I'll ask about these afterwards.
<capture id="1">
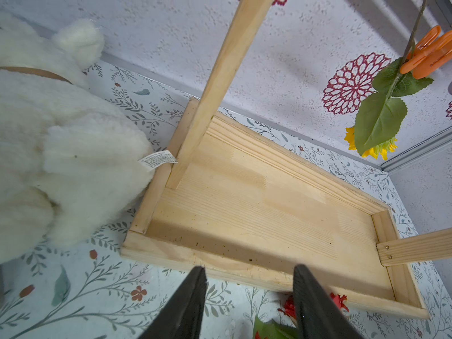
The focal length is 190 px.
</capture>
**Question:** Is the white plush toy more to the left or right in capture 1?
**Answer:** Left

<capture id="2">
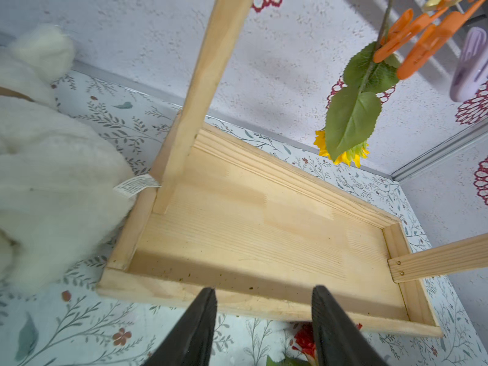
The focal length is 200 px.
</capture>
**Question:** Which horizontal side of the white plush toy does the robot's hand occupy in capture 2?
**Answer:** Right

